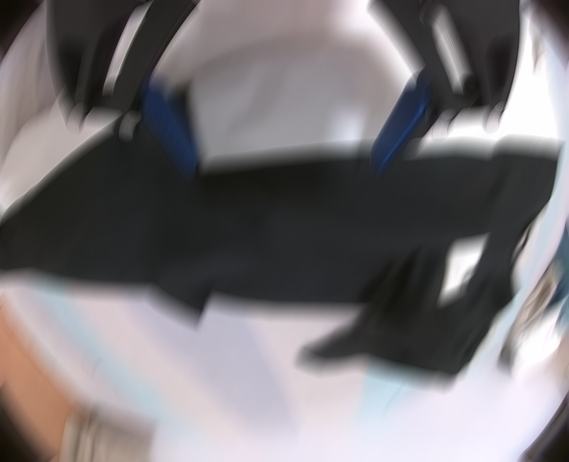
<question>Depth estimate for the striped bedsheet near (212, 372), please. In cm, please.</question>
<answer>Roughly 30.2 cm</answer>
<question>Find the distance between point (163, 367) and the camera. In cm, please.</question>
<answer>Roughly 30.1 cm</answer>
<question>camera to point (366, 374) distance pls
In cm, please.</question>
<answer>Roughly 31.3 cm</answer>
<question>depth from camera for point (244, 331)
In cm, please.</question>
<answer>Roughly 25.2 cm</answer>
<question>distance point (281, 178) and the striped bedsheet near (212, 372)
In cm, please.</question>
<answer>Roughly 34.7 cm</answer>
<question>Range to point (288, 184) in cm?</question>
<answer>Roughly 15.2 cm</answer>
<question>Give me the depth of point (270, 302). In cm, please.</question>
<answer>Roughly 21.3 cm</answer>
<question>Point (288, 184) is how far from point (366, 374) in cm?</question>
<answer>Roughly 37.6 cm</answer>
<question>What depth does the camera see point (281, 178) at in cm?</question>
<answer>Roughly 15.2 cm</answer>
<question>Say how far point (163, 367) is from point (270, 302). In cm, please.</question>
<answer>Roughly 30.1 cm</answer>
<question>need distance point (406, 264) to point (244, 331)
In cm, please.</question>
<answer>Roughly 21.0 cm</answer>
